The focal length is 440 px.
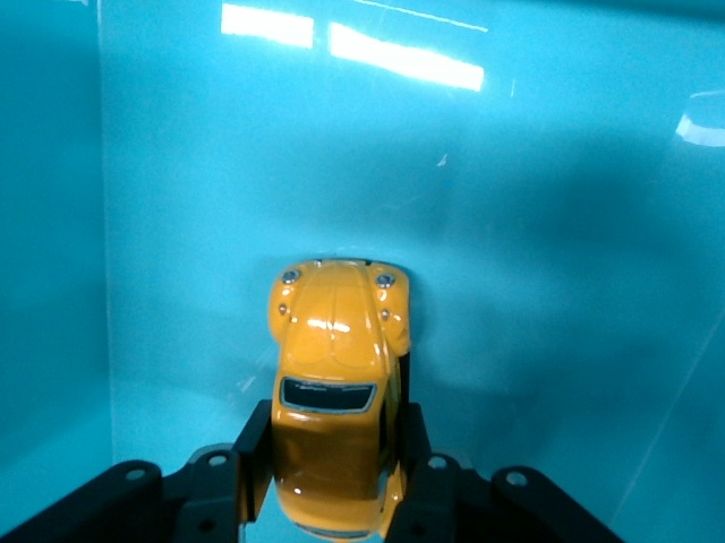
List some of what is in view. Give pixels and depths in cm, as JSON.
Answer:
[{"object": "car", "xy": [333, 351], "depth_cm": 13.4}, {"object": "bin floor", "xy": [532, 225], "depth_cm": 14.5}]

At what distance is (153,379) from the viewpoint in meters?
0.192

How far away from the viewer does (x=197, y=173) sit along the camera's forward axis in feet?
0.519

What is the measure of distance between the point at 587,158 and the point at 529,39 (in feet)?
0.131

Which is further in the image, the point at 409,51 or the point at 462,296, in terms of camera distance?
the point at 462,296

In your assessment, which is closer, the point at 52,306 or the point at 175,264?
the point at 52,306

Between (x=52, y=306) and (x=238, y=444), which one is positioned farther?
(x=52, y=306)

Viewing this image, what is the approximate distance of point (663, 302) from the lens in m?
0.145

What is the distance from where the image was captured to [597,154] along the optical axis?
0.134 meters

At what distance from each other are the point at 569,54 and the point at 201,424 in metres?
0.200

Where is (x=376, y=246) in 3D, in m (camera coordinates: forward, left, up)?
(0.156, -0.004, 0.011)

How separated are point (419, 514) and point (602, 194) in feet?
0.360

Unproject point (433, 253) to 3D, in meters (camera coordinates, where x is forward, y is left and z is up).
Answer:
(0.154, -0.024, 0.008)

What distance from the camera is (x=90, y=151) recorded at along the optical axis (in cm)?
15.3

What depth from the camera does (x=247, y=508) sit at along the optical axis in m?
0.122

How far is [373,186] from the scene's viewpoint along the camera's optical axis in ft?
0.491

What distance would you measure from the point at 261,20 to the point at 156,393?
6.18 inches

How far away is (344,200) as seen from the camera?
15.3 cm
